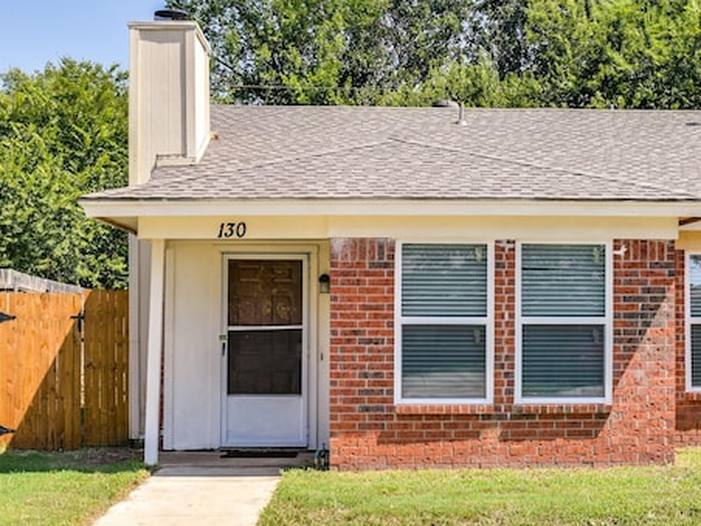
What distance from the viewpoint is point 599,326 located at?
996 cm

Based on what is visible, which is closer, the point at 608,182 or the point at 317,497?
the point at 317,497

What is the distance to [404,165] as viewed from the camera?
418 inches

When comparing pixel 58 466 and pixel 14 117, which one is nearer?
pixel 58 466

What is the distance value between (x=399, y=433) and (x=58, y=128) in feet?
83.1

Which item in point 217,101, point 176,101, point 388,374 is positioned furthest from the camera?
point 217,101

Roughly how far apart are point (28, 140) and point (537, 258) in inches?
940

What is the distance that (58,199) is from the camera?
23.4 m

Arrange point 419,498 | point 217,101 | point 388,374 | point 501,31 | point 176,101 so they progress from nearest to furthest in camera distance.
point 419,498
point 388,374
point 176,101
point 217,101
point 501,31

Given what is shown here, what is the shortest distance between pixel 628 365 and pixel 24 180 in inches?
655

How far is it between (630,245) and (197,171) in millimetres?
4551

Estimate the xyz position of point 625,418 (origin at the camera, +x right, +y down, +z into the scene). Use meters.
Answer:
(2.67, 1.50, 9.91)

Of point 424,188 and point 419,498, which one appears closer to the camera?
point 419,498

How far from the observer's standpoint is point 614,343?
32.4 ft

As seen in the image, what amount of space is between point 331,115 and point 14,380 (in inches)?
233

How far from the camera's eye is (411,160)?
10765 mm

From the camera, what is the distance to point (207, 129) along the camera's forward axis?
13511 mm

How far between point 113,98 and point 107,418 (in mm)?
24491

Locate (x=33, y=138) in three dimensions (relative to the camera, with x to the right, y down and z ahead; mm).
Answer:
(-8894, -3484, 29421)

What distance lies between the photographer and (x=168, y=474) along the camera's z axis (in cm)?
1019

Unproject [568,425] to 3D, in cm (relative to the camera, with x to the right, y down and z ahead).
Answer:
(211, 158, 993)

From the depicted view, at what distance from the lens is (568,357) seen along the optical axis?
9.97 meters

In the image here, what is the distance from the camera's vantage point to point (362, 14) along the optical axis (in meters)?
36.6
